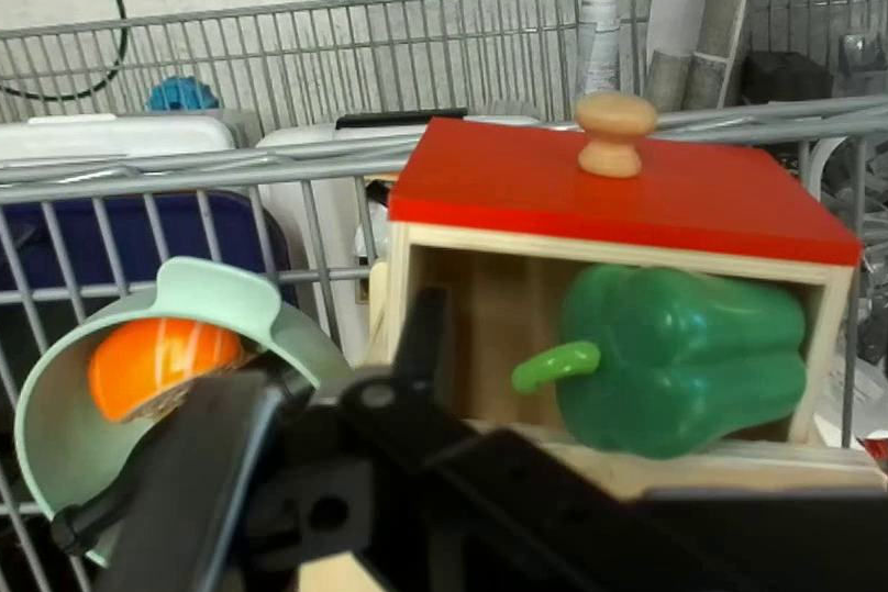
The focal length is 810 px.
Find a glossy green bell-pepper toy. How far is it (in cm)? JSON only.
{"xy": [675, 367], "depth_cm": 17.2}
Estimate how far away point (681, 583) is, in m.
0.072
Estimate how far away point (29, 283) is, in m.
0.326
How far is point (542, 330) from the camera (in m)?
0.202
